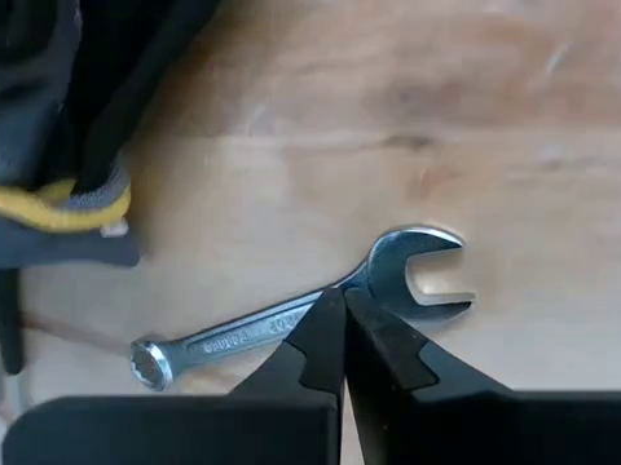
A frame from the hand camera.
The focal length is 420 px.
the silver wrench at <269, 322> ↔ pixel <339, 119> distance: 0.063 m.
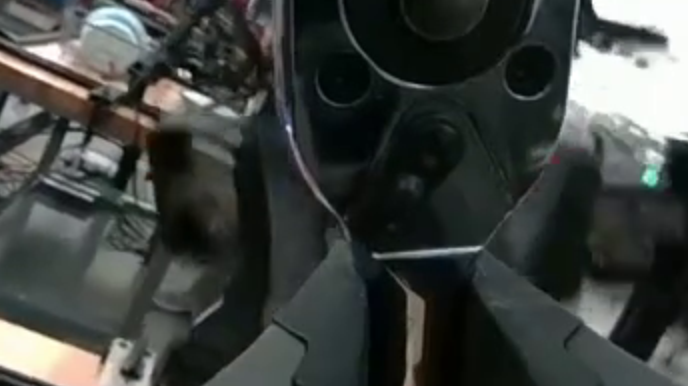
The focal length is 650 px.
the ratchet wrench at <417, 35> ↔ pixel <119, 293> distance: 2.679 m.
